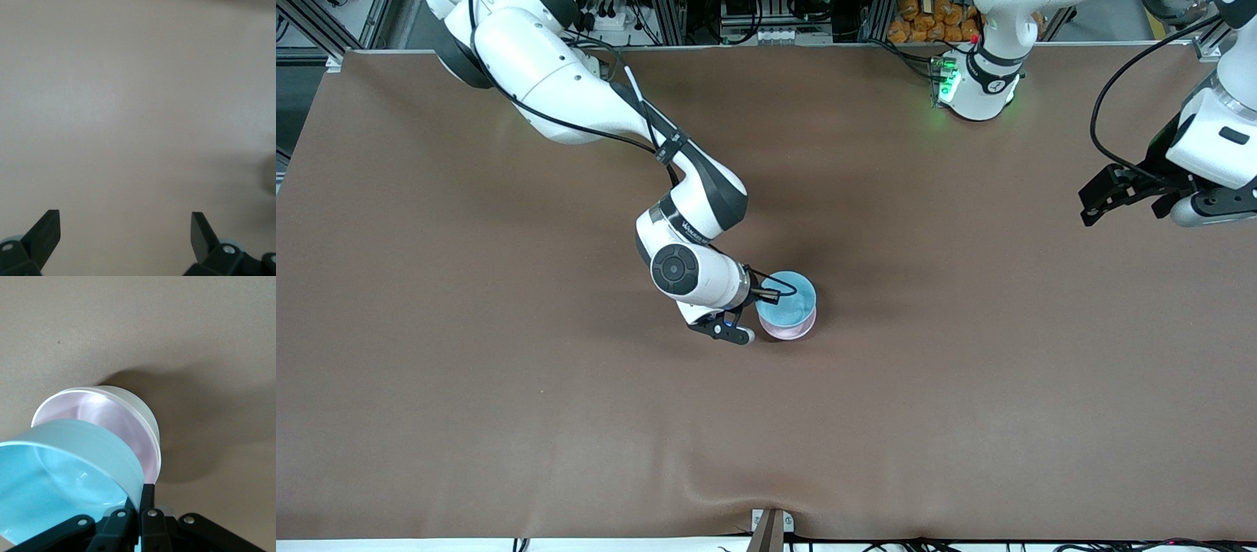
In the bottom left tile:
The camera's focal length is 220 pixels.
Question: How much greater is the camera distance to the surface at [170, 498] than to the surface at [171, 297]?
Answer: The surface at [170, 498] is 81mm farther back.

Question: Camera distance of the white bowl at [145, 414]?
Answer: 197mm from the camera.

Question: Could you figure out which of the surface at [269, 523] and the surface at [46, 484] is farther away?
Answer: Looks like the surface at [269, 523].

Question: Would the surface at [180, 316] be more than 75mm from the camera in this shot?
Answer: Yes

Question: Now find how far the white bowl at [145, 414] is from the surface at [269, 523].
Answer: I'd say 176mm.

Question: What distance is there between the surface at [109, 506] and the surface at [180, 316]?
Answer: 167mm

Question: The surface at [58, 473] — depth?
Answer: 191mm or so.

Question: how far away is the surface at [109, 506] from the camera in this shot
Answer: Approximately 189mm.

